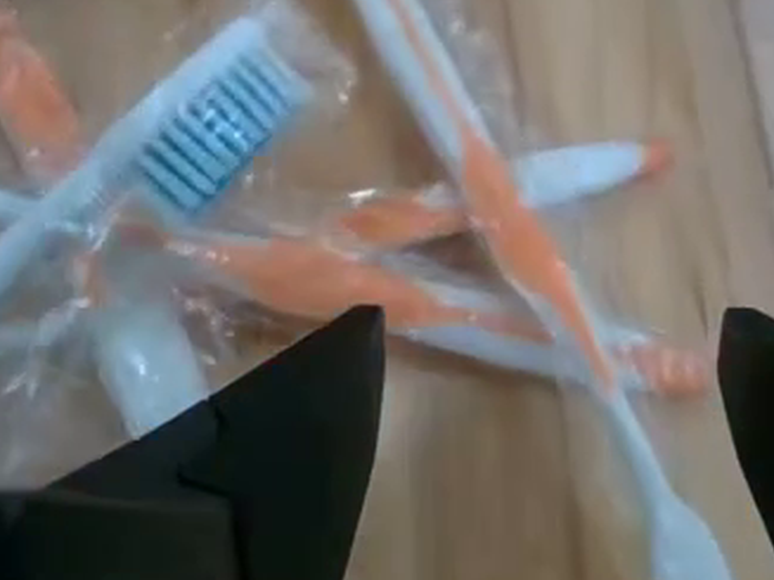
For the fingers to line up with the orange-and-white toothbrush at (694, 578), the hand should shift 26 mm to the right.
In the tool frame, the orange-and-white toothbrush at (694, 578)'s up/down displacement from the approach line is 51 mm down.
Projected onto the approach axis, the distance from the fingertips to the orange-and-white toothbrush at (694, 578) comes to 6 mm.
